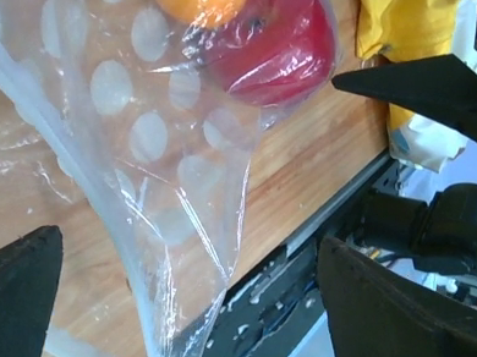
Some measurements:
- the dark red apple near x=273, y=55 distance from lens: 25.8 cm
- lateral gap to the dark red apple near x=273, y=55: right by 4.3 cm
